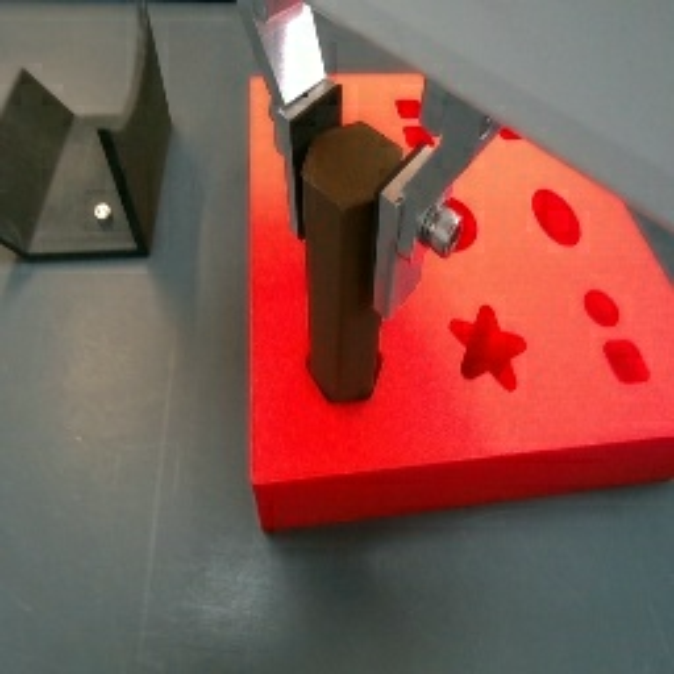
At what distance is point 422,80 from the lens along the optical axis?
30.0cm

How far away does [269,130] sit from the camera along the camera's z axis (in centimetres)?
26.4

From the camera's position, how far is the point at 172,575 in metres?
0.19

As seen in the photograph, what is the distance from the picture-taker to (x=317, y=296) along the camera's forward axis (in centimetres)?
14.9

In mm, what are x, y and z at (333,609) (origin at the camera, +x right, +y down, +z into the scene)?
(2, 95, 189)

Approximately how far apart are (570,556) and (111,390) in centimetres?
25.4

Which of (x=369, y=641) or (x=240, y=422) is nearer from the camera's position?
(x=369, y=641)

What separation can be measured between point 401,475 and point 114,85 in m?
0.36

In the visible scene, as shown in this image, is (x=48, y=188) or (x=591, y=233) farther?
(x=48, y=188)

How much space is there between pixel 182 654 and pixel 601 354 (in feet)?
0.73

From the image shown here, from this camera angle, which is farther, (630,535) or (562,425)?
(630,535)

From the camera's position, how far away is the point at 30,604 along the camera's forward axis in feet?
0.60

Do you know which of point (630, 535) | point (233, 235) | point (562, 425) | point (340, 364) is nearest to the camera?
point (340, 364)

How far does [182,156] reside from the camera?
1.064 feet

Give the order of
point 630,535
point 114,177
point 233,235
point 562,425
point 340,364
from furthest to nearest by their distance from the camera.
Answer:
1. point 233,235
2. point 114,177
3. point 630,535
4. point 562,425
5. point 340,364

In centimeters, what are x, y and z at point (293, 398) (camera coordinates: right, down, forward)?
(-1.6, 2.1, 18.1)

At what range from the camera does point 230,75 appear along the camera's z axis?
1.243ft

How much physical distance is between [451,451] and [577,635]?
9.5 centimetres

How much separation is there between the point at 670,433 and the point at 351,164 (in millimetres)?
174

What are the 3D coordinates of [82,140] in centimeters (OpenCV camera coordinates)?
(-19.2, -11.5, 31.7)

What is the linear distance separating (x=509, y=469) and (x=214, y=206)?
0.769ft

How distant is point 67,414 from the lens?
0.22 meters

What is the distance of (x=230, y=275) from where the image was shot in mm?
274
